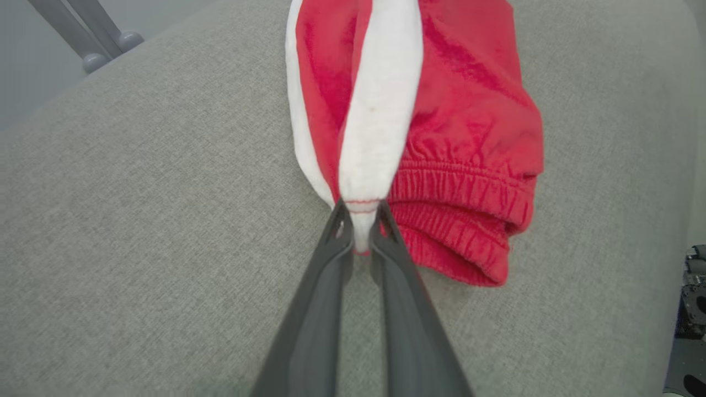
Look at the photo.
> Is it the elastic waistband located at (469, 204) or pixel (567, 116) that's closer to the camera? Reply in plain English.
The elastic waistband located at (469, 204) is closer to the camera.
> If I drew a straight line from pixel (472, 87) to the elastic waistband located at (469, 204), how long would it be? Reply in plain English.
roughly 6.3 centimeters
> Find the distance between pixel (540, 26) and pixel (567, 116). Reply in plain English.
Straight line: 11.8 centimeters.
